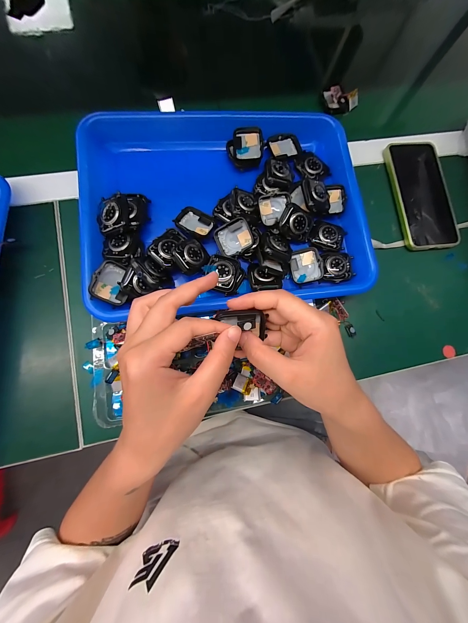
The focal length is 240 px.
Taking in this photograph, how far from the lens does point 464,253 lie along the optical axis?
338 mm

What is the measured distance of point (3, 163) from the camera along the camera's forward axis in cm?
32.9

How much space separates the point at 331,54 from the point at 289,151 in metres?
1.65

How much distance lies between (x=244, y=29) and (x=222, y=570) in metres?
1.37

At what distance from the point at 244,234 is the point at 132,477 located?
0.824 ft

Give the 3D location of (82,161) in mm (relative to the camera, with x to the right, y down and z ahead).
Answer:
(-166, -165, 261)

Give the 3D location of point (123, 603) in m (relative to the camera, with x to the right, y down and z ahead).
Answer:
(-0.074, 0.196, 0.160)

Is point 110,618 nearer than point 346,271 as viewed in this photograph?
Yes

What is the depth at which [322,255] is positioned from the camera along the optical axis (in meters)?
0.29

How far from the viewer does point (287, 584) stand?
0.16 meters

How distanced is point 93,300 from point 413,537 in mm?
340

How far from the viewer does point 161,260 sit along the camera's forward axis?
0.843 feet

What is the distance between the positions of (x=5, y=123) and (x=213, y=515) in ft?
1.89

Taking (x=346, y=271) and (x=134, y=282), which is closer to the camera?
(x=134, y=282)

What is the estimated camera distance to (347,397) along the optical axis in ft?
0.61

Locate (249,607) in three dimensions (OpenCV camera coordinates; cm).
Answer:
(1.0, 18.9, 15.2)

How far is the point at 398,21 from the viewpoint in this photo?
3.733 feet

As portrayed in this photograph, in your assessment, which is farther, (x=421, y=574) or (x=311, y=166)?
(x=311, y=166)

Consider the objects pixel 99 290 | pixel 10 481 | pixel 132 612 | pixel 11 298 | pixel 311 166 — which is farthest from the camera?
pixel 10 481

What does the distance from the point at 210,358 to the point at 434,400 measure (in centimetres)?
58.1

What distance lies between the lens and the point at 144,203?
27.6cm

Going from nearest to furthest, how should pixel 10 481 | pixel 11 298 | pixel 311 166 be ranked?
pixel 11 298
pixel 311 166
pixel 10 481

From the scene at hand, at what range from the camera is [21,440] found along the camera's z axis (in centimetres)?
25.2
